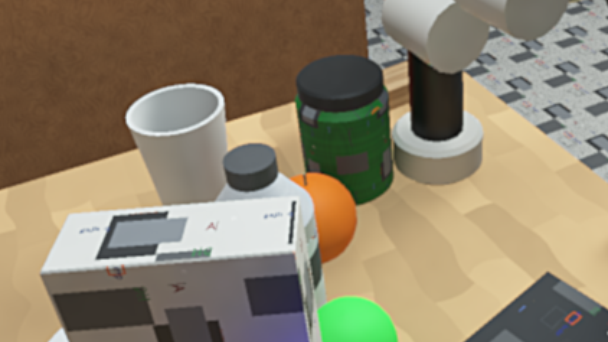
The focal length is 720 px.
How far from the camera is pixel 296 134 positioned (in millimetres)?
672

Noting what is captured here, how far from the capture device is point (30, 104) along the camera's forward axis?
0.872 m

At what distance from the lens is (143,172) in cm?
65.4

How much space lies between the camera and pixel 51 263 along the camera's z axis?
29.7 centimetres

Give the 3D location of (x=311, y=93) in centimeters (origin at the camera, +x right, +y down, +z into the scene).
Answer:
(0.6, -5.7, 52.4)

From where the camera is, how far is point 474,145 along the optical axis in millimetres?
571

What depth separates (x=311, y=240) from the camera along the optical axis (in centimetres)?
43.7

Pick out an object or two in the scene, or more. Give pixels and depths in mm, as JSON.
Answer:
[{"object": "cup", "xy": [182, 153], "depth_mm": 511}, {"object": "box", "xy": [185, 321], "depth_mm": 308}, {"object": "jar", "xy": [346, 124], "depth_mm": 526}]

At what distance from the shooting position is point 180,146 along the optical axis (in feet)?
1.663

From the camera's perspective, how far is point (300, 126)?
0.553 meters

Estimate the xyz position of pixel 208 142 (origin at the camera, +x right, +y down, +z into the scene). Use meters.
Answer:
(-0.066, -0.021, 0.516)

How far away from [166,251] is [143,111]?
0.883ft
